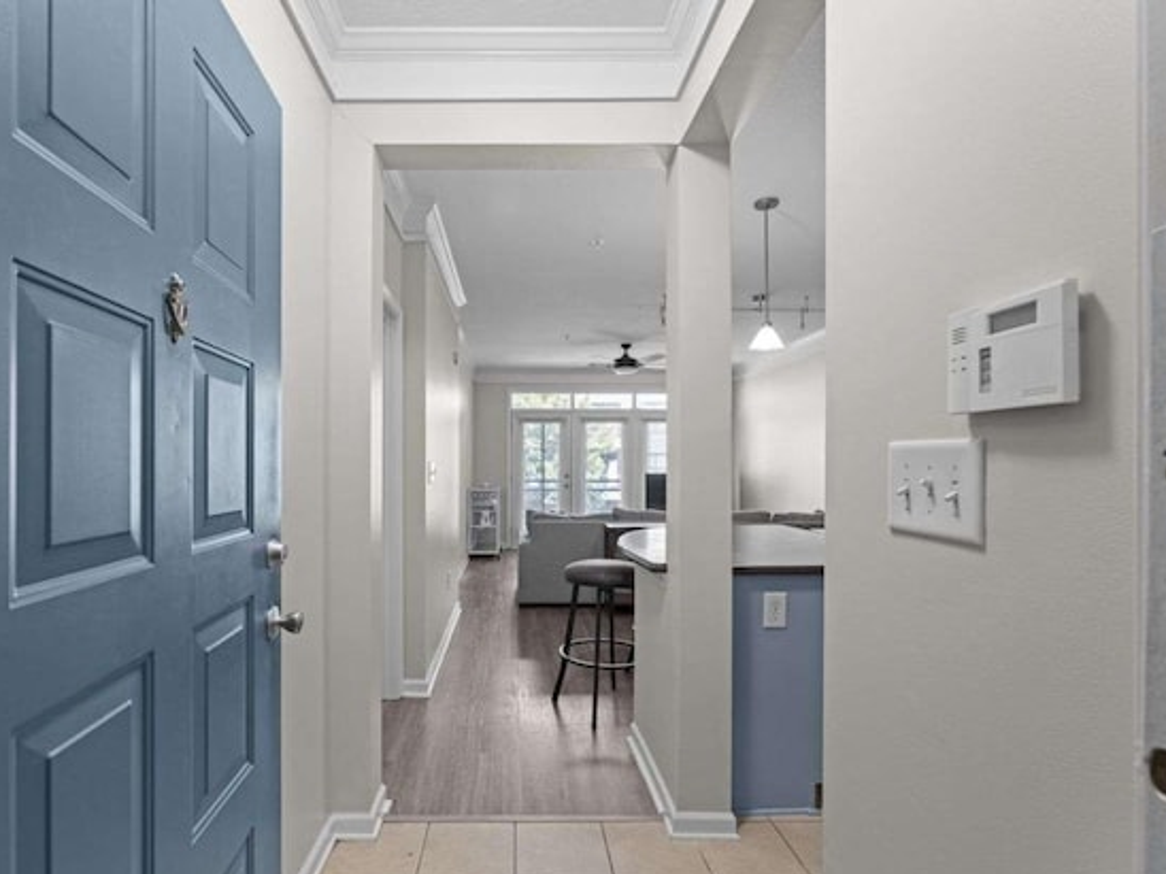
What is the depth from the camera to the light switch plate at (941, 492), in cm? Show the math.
Opposite edges: (943, 438), (943, 540)
Actual size parallel to the image plane ≈ 12.7 cm
Size in pixels = 540 - 438 = 102 px
Focal length ≈ 660 px
Depth = focal length * actual size / size in pixels = 660 * 12.7 / 102 = 82.2 cm
